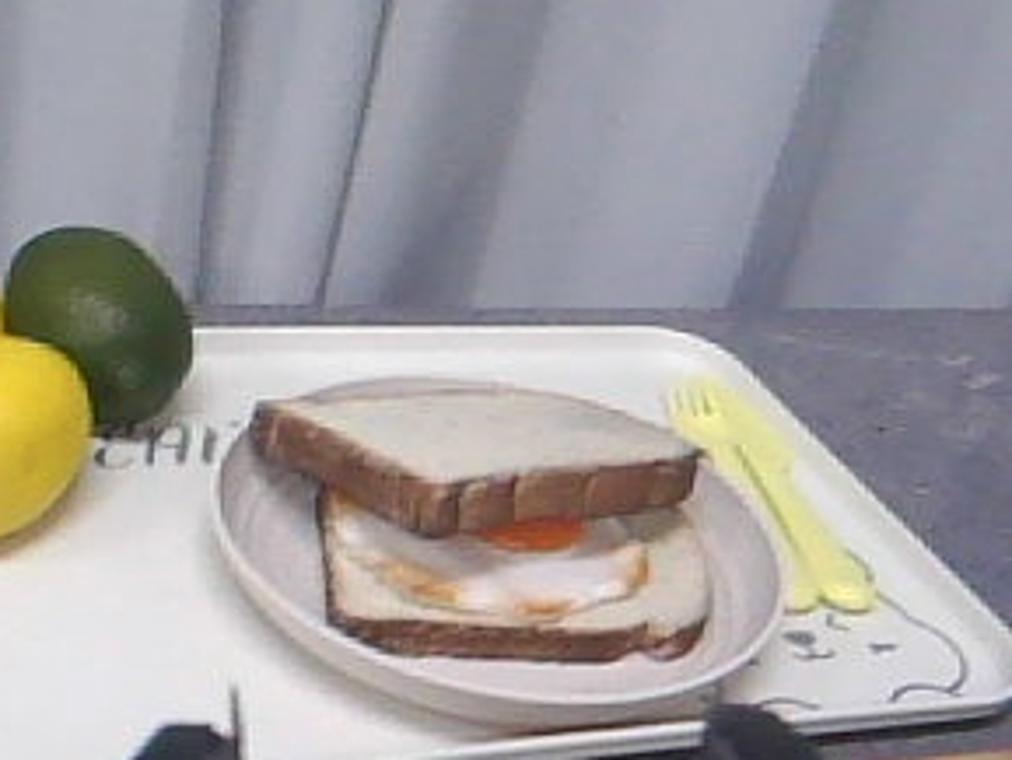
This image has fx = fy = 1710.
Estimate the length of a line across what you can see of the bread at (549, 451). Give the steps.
Physical size ≈ 14.1 cm
Edge pixels: (298, 471), (686, 441)
Size in the image = √((686 − 298)² + (471 − 441)²) = 389 px
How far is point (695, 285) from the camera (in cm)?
86.4
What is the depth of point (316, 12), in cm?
69.5
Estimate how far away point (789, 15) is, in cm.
79.2
